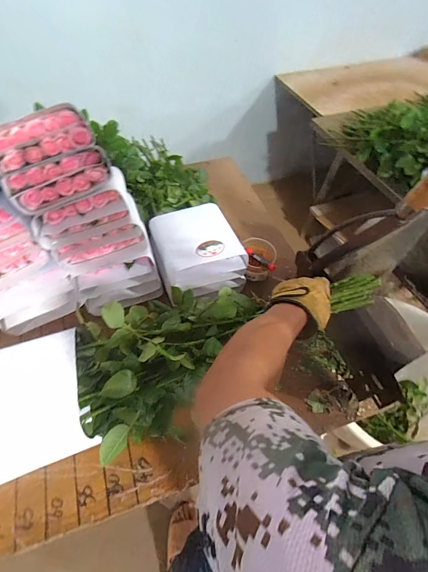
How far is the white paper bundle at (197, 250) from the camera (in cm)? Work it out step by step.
Endpoints: (158, 268), (243, 246)
Physical size ≈ 22.4 cm
Size in the image = √((243 - 158)² + (268 - 246)²) = 88 px
Focal length ≈ 310 px
Depth = focal length × physical size / size in the image = 310 × 22.4 / 88 = 78.9 cm
